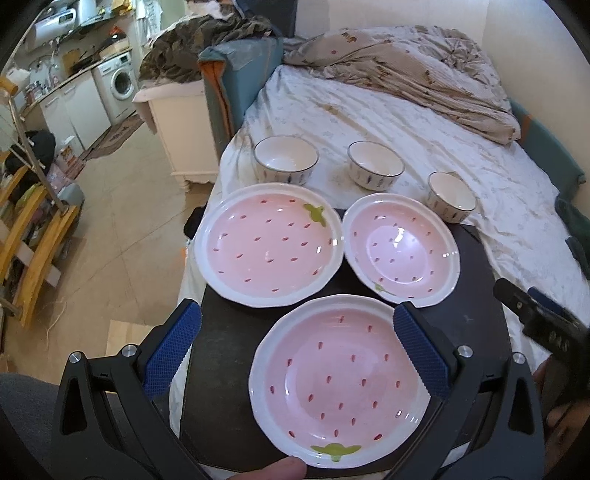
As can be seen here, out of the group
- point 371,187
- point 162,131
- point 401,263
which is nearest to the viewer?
point 401,263

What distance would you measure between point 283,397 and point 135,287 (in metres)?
0.83

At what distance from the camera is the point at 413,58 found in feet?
2.26

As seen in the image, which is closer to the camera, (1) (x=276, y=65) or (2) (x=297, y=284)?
(2) (x=297, y=284)

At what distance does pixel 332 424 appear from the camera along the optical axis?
6.94 inches

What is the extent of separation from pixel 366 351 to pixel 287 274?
137 mm

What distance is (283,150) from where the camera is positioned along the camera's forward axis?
16.43 inches

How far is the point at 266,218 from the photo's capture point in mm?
339

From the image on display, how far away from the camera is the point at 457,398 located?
0.129 ft

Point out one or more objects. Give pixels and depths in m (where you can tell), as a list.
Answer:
- rumpled duvet (424, 70): 0.694 m
- black mat (476, 292): 0.281 m
- wooden rack (33, 236)
- white cabinet (181, 122): 0.686 m
- floor (122, 229): 0.889 m

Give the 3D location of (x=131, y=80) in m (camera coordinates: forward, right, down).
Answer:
(1.616, -1.906, -1.807)

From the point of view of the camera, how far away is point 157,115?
65.8cm

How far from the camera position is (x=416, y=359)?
0.07 metres

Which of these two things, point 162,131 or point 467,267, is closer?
point 467,267

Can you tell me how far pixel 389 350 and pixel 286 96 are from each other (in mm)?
725

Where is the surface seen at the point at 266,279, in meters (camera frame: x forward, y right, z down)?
(0.279, -0.038, 0.053)

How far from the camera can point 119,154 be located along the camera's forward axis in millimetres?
1313

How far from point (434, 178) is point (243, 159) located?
1.270 ft
